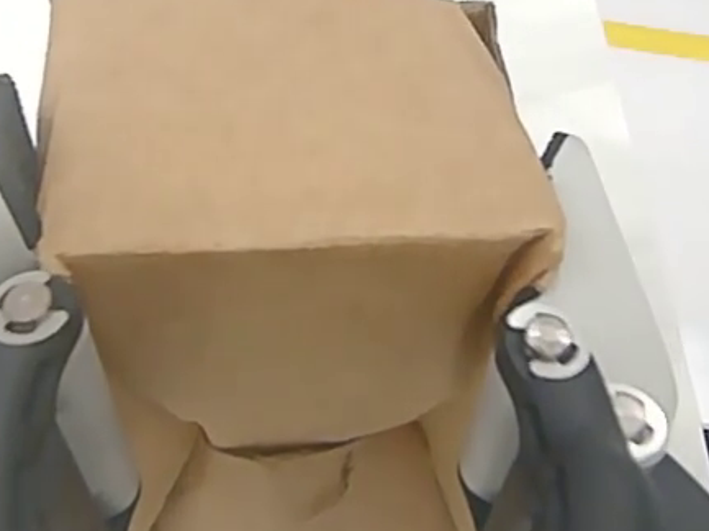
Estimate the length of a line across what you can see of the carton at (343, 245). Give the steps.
Physical span ≈ 6.9 cm
Edge pixels: (40, 245), (560, 245)
Span in the image = 560 − 40 = 520 px
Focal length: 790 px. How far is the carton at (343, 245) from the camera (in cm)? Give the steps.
Depth = focal length × physical span / span in the image = 790 × 6.9 / 520 = 10.5 cm
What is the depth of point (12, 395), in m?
0.08
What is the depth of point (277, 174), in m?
0.11
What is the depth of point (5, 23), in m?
0.56
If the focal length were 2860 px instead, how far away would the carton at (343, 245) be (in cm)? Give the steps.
Depth = focal length × physical span / span in the image = 2860 × 6.9 / 520 = 38.0 cm
